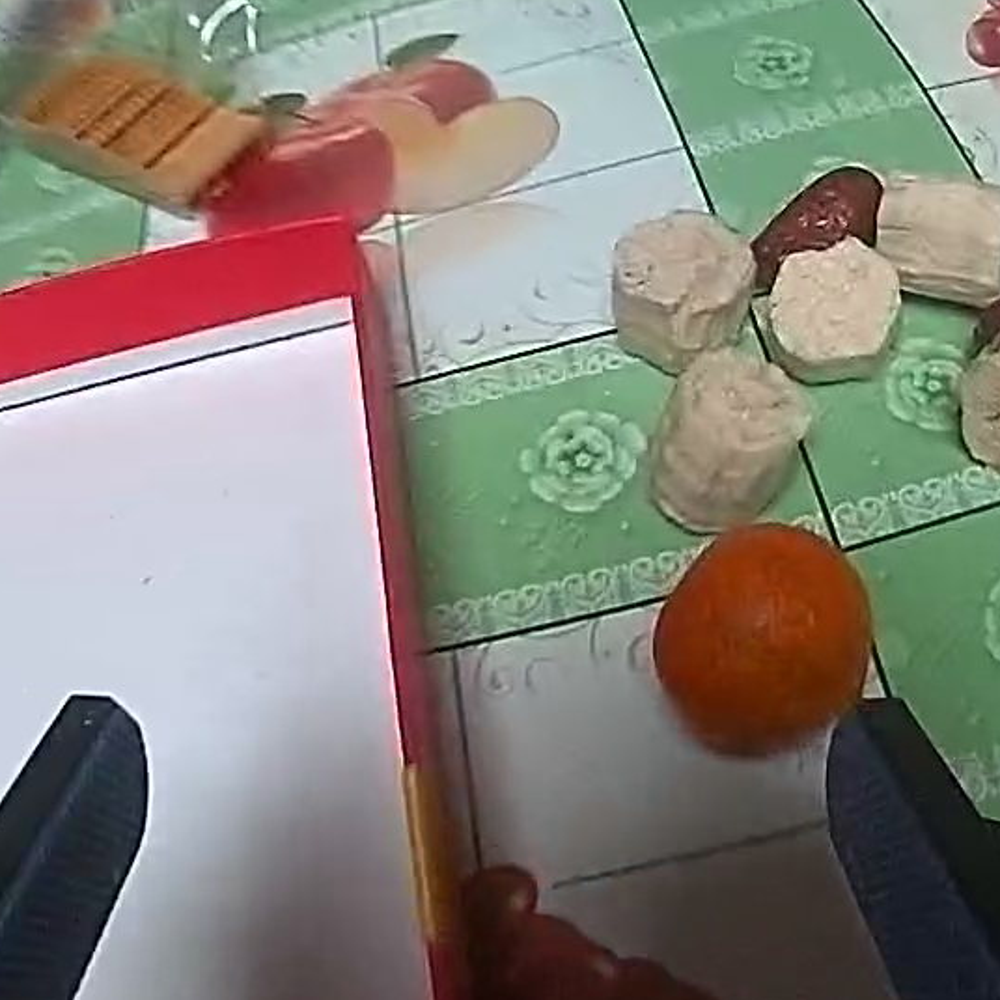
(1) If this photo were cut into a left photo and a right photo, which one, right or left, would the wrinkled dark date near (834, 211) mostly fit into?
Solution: Right.
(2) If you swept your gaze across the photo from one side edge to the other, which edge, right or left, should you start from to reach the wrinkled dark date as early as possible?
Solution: Right.
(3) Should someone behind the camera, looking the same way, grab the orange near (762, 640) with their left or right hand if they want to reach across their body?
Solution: Left.
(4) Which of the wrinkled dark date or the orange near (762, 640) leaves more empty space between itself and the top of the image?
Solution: The orange.
